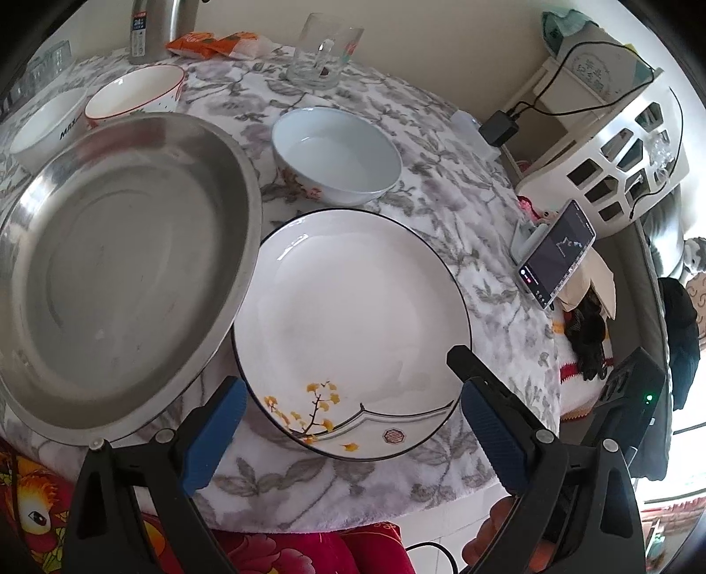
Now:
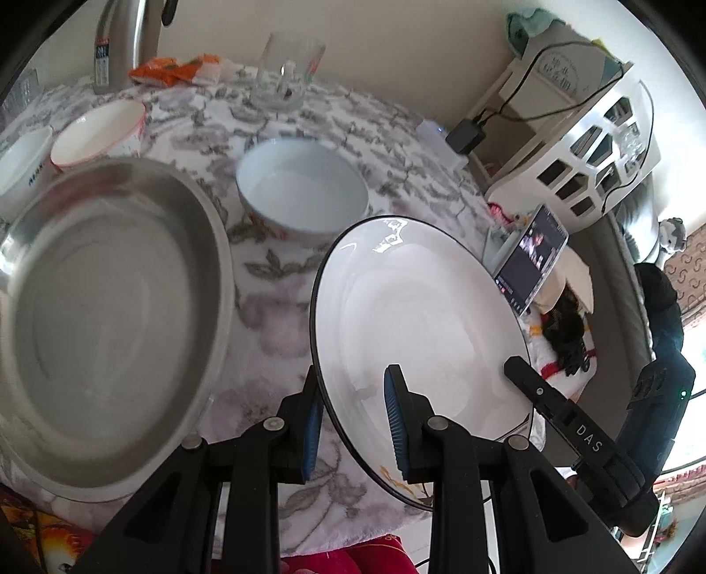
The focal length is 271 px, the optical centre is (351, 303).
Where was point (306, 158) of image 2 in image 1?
[342, 127]
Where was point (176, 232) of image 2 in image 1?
[207, 182]
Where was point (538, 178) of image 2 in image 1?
[569, 176]
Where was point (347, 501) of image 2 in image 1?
[352, 478]
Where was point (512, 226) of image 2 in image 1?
[541, 221]
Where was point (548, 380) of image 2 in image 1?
[566, 381]
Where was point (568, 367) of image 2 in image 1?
[585, 371]
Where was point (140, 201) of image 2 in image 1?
[173, 154]
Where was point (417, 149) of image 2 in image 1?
[450, 137]
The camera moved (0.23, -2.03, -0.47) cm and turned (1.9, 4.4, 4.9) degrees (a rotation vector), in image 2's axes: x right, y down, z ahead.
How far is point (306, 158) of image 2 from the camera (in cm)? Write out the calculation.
Match in image 1: (342, 127)
Lens distortion: too large to triangulate
Depth by eye: about 23.1 cm
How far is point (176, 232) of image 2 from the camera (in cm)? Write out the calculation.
Match in image 1: (207, 182)
Lens distortion: too large to triangulate
Depth by eye: about 15.6 cm
